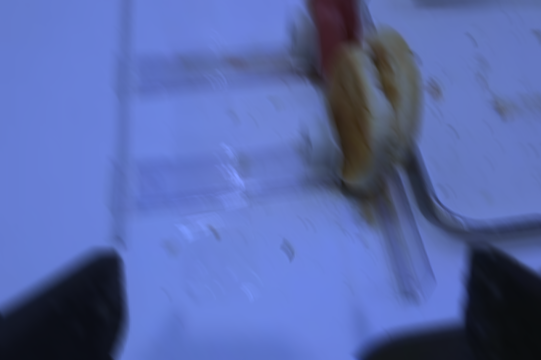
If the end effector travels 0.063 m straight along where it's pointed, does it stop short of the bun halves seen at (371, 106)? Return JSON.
{"result": true}
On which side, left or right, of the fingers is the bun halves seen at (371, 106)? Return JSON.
{"result": "right"}
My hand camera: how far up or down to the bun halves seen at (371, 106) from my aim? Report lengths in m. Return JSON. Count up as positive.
{"up_m": 0.008}
